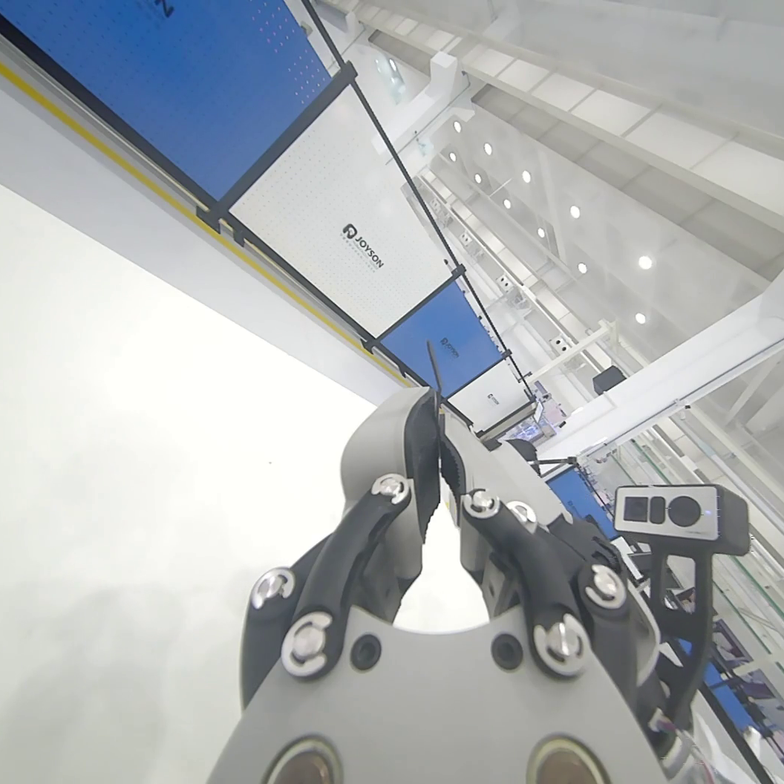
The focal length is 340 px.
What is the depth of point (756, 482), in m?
4.00
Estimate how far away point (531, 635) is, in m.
0.07
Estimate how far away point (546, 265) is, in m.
5.61
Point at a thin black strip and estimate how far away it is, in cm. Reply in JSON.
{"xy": [348, 72], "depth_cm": 150.0}
